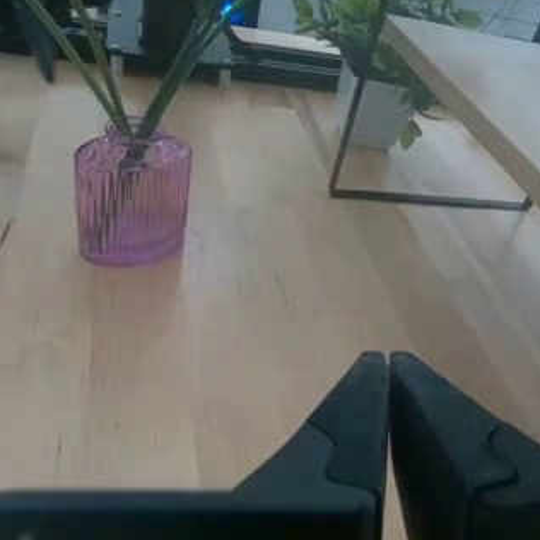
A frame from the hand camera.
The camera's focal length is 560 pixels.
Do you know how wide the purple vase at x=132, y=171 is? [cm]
Looks like 6.2cm.
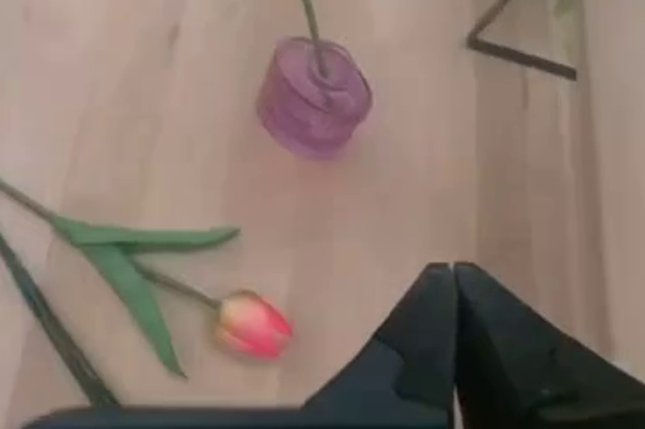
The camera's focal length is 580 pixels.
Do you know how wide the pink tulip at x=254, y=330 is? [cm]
Looks like 4.1cm.
